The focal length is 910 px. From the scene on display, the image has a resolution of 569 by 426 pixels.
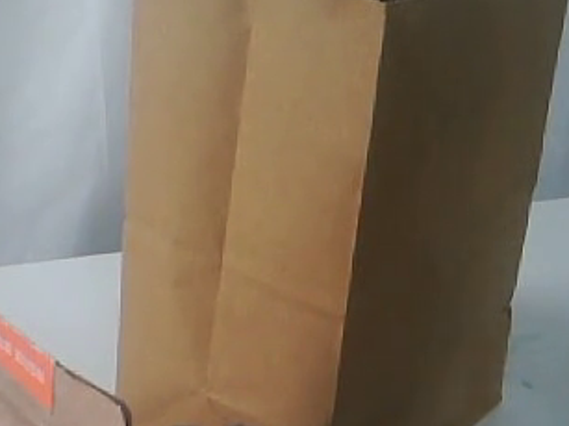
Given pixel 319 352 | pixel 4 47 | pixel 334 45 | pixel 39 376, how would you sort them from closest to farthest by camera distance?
pixel 39 376 < pixel 334 45 < pixel 319 352 < pixel 4 47

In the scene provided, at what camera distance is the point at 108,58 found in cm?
82.3

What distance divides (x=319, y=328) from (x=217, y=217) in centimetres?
7.0

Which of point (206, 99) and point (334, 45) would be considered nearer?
point (334, 45)

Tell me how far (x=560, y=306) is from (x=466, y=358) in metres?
0.276

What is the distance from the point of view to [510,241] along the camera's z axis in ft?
1.676

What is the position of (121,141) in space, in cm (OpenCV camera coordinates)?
(-15.3, -6.7, 85.1)

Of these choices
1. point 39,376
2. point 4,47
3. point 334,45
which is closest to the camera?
point 39,376

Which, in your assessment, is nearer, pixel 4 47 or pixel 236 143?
pixel 236 143

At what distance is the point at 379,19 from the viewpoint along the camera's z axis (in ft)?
1.124

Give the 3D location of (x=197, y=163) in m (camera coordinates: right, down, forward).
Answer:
(-0.040, -0.023, 0.418)

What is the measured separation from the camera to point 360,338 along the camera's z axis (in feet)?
1.330

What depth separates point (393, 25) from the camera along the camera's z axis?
0.347 meters

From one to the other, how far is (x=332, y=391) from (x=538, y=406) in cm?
24.3

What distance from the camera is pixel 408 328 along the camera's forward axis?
439 mm

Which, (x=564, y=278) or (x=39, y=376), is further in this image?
(x=564, y=278)

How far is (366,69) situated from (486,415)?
30.3 cm

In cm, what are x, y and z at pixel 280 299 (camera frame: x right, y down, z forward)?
(-0.2, 3.8, 40.4)

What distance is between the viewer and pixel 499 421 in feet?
1.882

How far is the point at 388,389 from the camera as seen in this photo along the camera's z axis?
0.443 m

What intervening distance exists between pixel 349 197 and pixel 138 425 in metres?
0.206

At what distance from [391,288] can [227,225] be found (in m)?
0.079

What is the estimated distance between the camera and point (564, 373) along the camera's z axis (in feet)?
2.120
